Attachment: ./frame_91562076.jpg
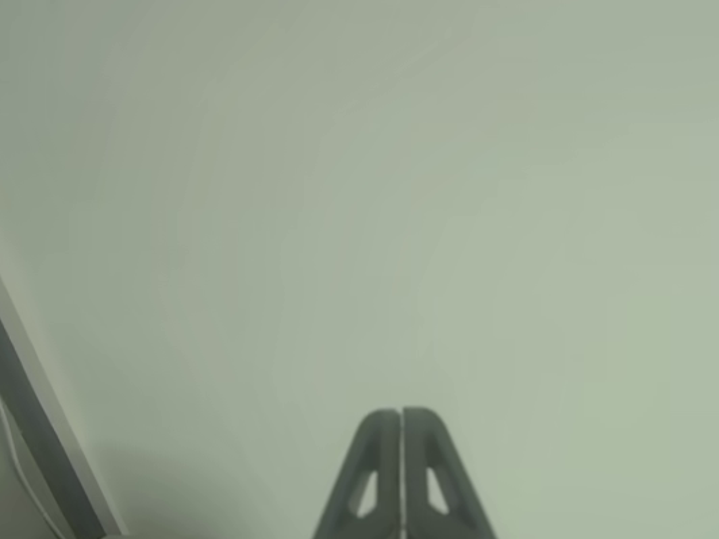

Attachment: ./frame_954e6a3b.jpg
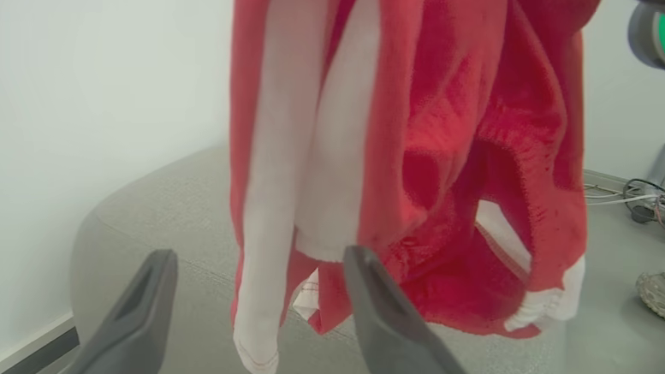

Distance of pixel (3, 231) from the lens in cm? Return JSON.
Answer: {"value_cm": 52.7}
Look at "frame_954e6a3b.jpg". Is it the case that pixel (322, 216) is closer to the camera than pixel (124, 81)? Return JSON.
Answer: {"value": true}
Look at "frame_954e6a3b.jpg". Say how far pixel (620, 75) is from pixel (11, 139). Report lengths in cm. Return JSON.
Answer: {"value_cm": 156.9}
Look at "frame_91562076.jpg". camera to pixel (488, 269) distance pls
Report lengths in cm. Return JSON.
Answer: {"value_cm": 66.4}
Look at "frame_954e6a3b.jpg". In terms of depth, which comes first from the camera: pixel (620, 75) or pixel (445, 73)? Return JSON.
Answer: {"value": "pixel (445, 73)"}
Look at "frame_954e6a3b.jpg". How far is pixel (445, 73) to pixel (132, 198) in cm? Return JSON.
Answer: {"value_cm": 49.1}
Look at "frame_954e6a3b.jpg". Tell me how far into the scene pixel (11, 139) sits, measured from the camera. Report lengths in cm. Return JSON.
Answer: {"value_cm": 51.0}
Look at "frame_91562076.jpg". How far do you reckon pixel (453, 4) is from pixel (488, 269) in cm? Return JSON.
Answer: {"value_cm": 24.0}
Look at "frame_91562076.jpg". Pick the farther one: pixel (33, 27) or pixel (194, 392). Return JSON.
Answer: {"value": "pixel (194, 392)"}
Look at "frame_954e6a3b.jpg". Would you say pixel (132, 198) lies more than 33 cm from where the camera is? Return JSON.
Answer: {"value": true}
